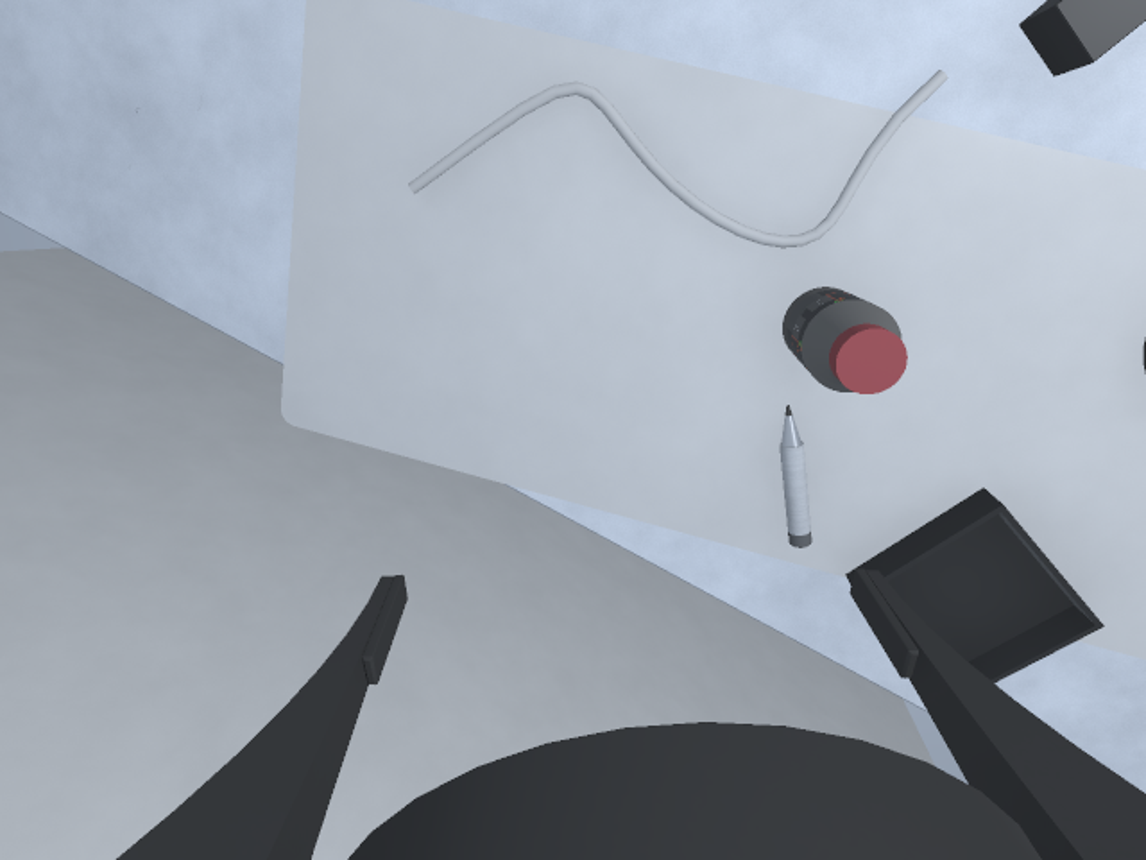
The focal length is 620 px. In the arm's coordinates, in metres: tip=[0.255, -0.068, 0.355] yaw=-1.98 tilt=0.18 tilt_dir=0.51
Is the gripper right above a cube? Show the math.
Cube: at (1080, 29)
Going straight down, the gripper lands at: (655, 330)
Error right in the image: about 0.185 m
Error up in the image: about 0.144 m
Image right, in the arm's axes = (cos(yaw), sin(yaw)) = (cos(-1.98), sin(-1.98)) = (-0.398, -0.917)
Image up, in the arm's axes = (-sin(yaw), cos(yaw)) = (0.917, -0.398)
Move = error right * image right + error up * image up = 0.185 * (-0.398, -0.917) + 0.144 * (0.917, -0.398) = (0.058, -0.227) m
Goal = tip + move = (0.255, -0.068) + (0.058, -0.227) = (0.313, -0.295) m
Length of the move = sqrt(0.058^2 + (-0.227)^2) = 0.234 m
Lined up (within 0.02 m)? 0.234 >= 0.02, so no
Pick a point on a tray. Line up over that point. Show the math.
Tray: at (985, 588)
Going straight down, the gripper lands at: (655, 330)
Error right in the image: about 0.217 m
Error up in the image: about -0.164 m
Image right, in the arm's axes = (cos(yaw), sin(yaw)) = (cos(-1.98), sin(-1.98)) = (-0.398, -0.917)
Image up, in the arm's axes = (-sin(yaw), cos(yaw)) = (0.917, -0.398)
Move = error right * image right + error up * image up = 0.217 * (-0.398, -0.917) + (-0.164) * (0.917, -0.398) = (-0.237, -0.134) m
Goal = tip + move = (0.255, -0.068) + (-0.237, -0.134) = (0.018, -0.202) m
Length of the move = sqrt((-0.237)^2 + (-0.134)^2) = 0.272 m
Lined up before moving (within 0.02 m)? 0.272 >= 0.02, so no
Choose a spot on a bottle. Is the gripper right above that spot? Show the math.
Bottle: at (846, 341)
Going straight down, the gripper lands at: (655, 330)
Error right in the image: about 0.085 m
Error up in the image: about 0.013 m
Image right, in the arm's axes = (cos(yaw), sin(yaw)) = (cos(-1.98), sin(-1.98)) = (-0.398, -0.917)
Image up, in the arm's axes = (-sin(yaw), cos(yaw)) = (0.917, -0.398)
Move = error right * image right + error up * image up = 0.085 * (-0.398, -0.917) + 0.013 * (0.917, -0.398) = (-0.022, -0.083) m
Goal = tip + move = (0.255, -0.068) + (-0.022, -0.083) = (0.233, -0.151) m
Length of the move = sqrt((-0.022)^2 + (-0.083)^2) = 0.086 m
Lined up (within 0.02 m)? 0.086 >= 0.02, so no
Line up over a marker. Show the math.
Marker: at (795, 484)
Going straight down, the gripper lands at: (655, 330)
Error right in the image: about 0.089 m
Error up in the image: about -0.093 m
Image right, in the arm's axes = (cos(yaw), sin(yaw)) = (cos(-1.98), sin(-1.98)) = (-0.398, -0.917)
Image up, in the arm's axes = (-sin(yaw), cos(yaw)) = (0.917, -0.398)
Move = error right * image right + error up * image up = 0.089 * (-0.398, -0.917) + (-0.093) * (0.917, -0.398) = (-0.121, -0.045) m
Goal = tip + move = (0.255, -0.068) + (-0.121, -0.045) = (0.134, -0.113) m
Length of the move = sqrt((-0.121)^2 + (-0.045)^2) = 0.129 m
Lined up before moving (within 0.02 m)? 0.129 >= 0.02, so no
